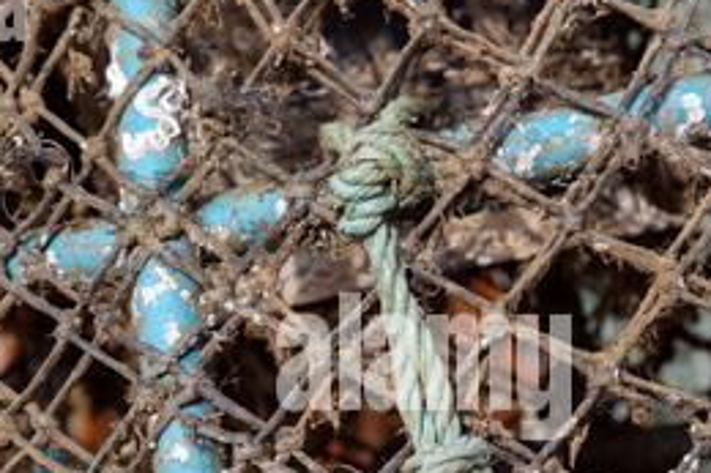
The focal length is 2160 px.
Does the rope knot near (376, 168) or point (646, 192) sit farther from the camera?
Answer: Point (646, 192)
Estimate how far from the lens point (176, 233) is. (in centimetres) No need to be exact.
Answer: Approximately 72 centimetres
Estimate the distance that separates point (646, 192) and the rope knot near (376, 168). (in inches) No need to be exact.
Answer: Approximately 11 inches
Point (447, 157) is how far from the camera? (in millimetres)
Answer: Approximately 694 millimetres
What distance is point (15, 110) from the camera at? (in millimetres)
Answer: Approximately 739 millimetres
